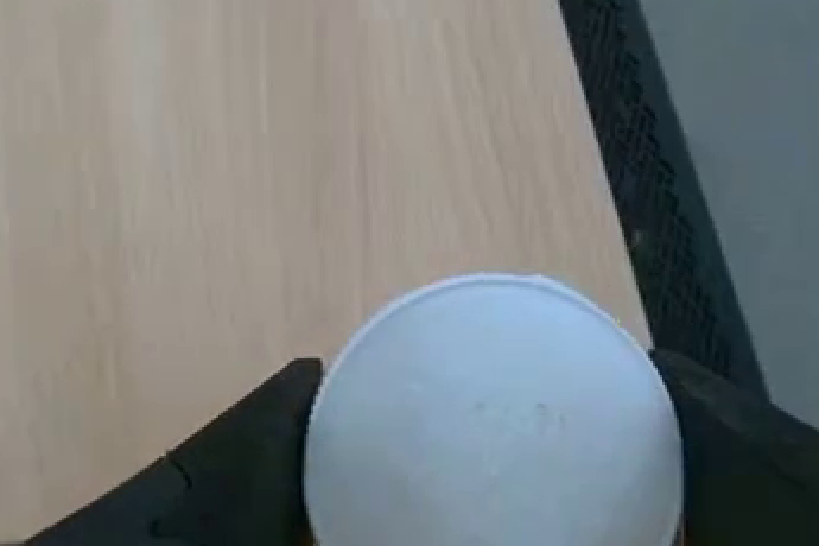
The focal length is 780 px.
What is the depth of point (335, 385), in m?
0.09
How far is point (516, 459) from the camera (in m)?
0.09
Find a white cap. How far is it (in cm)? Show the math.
Position in the image: (497, 478)
Edge pixels: (305, 472), (680, 472)
Size in pixels = 680 − 305 = 375 px
True size ≈ 4.4 cm
Depth = focal length × true size ÷ size in pixels = 780 × 4.4 ÷ 375 = 9.2 cm
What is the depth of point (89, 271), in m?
0.16
